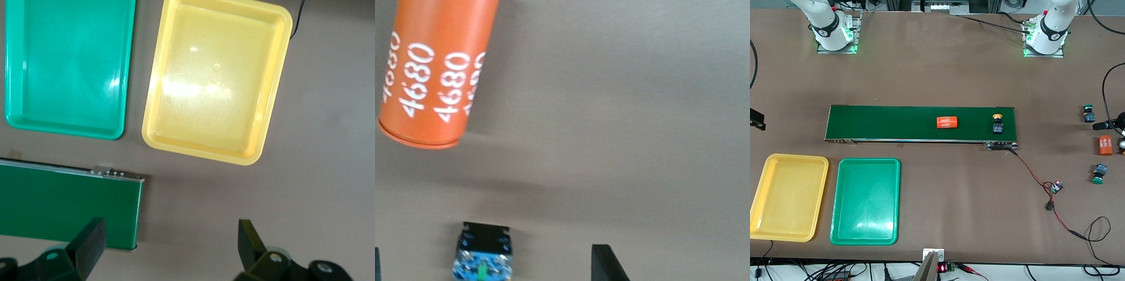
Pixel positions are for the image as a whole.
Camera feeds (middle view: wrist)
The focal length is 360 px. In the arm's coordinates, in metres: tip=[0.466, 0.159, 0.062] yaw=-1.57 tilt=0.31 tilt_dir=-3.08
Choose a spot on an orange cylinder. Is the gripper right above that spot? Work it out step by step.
Orange cylinder: at (437, 68)
Where the gripper would land: (492, 172)
Error right in the image: about -0.021 m
Error up in the image: about 0.079 m
Image right, in the arm's axes = (cos(yaw), sin(yaw)) = (cos(-1.57), sin(-1.57)) = (0.001, -1.000)
Image up, in the arm's axes = (-sin(yaw), cos(yaw)) = (1.000, 0.001)
Move = error right * image right + error up * image up = -0.021 * (0.001, -1.000) + 0.079 * (1.000, 0.001) = (0.079, 0.021) m
Target = tip + move = (0.466, 0.159) + (0.079, 0.021) = (0.545, 0.180) m
Length of the move = sqrt(0.079^2 + 0.021^2) = 0.082 m
Lined up (within 0.02 m)? 0.082 >= 0.02, so no
